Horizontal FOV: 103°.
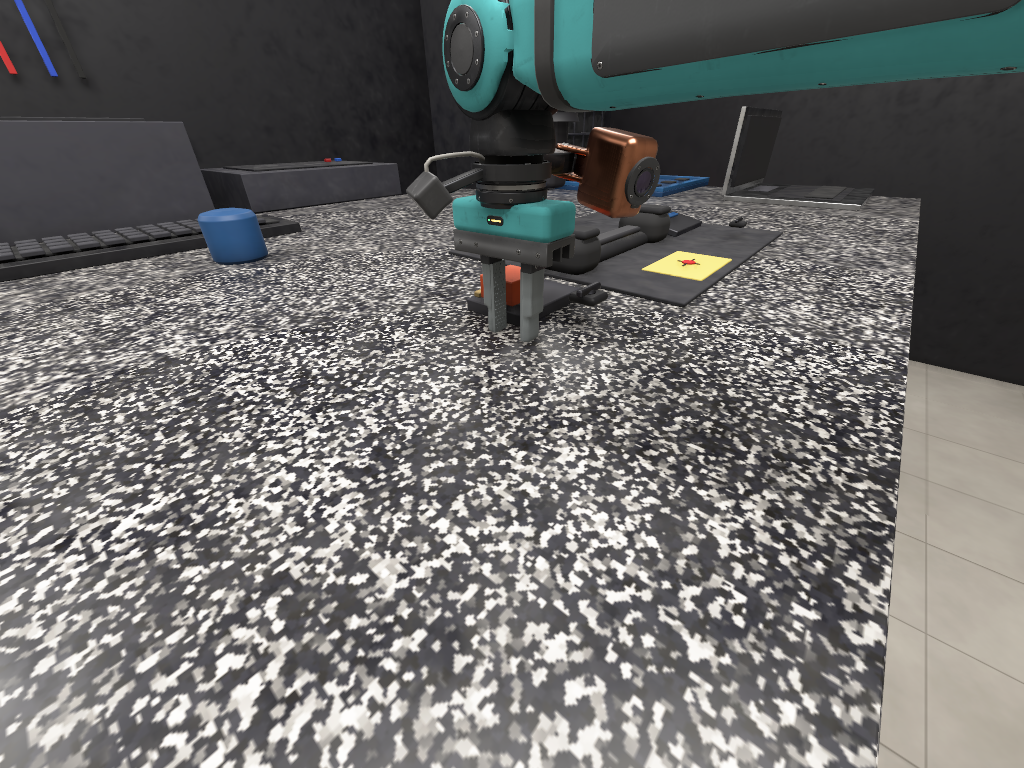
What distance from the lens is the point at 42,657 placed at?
0.17 metres

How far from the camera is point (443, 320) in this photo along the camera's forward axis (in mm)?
472

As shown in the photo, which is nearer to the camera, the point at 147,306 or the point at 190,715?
the point at 190,715

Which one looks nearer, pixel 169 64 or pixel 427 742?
pixel 427 742

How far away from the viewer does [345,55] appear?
5.538 ft

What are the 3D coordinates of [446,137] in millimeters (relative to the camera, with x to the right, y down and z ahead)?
(-257, -966, 1589)

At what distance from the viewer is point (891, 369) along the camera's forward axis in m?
0.36

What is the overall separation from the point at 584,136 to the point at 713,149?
946mm

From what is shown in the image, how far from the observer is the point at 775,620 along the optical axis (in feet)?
0.58

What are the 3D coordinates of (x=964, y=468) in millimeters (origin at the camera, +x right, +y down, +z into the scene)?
(1467, 274, 1315)

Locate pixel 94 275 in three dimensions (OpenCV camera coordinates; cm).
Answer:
(-67.0, -17.4, 65.1)

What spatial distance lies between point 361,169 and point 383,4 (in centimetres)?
97.3

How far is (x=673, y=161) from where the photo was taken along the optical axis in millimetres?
2246

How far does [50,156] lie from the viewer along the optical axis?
0.84m

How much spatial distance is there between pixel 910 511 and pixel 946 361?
1.17m

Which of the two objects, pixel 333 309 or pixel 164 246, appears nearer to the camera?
pixel 333 309

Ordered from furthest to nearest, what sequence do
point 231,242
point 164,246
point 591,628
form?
point 164,246 → point 231,242 → point 591,628

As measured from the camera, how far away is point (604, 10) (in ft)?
0.71

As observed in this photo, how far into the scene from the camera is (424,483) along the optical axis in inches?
9.90

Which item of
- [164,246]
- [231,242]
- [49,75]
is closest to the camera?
[231,242]

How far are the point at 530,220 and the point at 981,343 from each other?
97.02 inches

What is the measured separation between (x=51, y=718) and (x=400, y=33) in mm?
2407

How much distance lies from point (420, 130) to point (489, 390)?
2.18 meters
